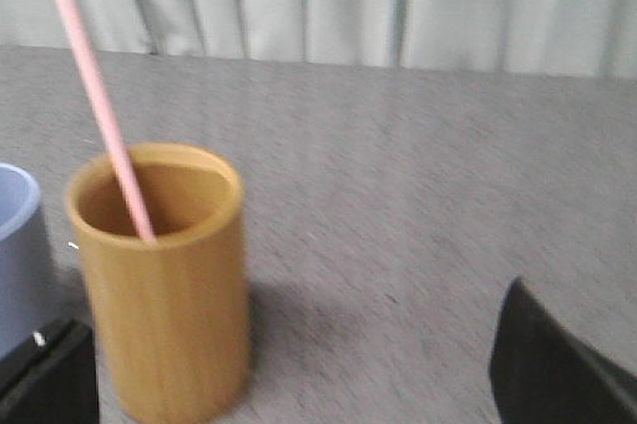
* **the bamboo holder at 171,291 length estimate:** 15.3 cm
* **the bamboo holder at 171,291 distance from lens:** 27.4 cm
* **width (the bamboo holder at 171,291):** 7.6 cm
